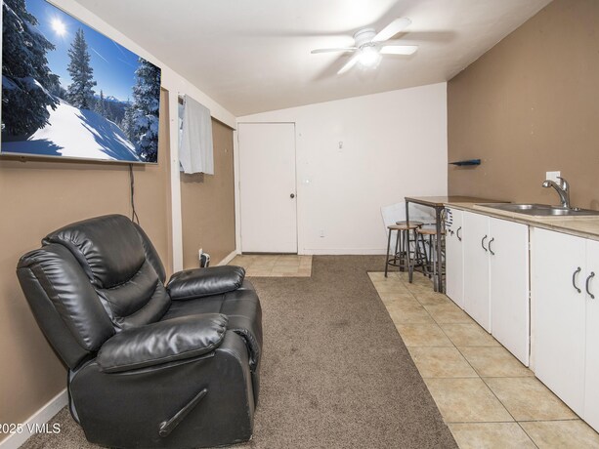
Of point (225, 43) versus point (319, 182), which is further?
point (319, 182)

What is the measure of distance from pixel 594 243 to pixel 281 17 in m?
2.30

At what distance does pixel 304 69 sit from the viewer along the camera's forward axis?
3.75m

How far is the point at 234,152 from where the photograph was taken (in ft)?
18.3

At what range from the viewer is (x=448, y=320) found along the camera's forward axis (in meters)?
2.90

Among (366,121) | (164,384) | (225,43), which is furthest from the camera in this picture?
(366,121)

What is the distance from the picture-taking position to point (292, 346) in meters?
2.51

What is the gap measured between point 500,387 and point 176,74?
3.51 meters

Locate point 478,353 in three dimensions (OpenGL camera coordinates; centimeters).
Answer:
(119, -86, -234)

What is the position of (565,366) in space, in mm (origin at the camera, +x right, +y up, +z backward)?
(1324, -708, -1756)

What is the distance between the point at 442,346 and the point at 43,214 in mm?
2555

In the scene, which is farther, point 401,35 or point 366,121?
point 366,121

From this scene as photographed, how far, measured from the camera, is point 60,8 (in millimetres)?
1595

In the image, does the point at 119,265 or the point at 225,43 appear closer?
the point at 119,265

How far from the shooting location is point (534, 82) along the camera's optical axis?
3015 mm

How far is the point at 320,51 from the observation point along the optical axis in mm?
2802

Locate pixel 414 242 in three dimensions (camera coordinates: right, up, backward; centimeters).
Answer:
(155, -24, -472)

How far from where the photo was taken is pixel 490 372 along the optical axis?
2114 mm

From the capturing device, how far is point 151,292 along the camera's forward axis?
6.44 ft

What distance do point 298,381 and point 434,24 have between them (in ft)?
10.2

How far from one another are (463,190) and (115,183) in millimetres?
4212

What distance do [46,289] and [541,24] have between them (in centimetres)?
385

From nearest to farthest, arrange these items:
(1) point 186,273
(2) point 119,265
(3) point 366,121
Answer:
(2) point 119,265 < (1) point 186,273 < (3) point 366,121
